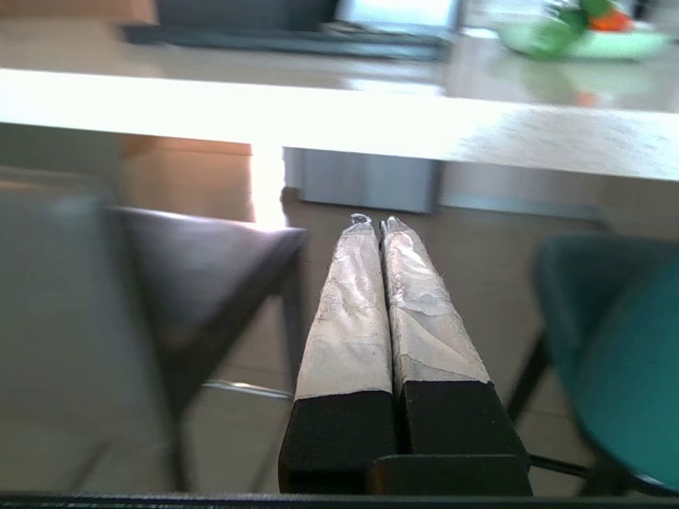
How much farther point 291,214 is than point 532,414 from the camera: one hundred one centimetres.
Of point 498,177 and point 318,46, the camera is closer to point 318,46.
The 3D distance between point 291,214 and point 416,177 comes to sixty centimetres.
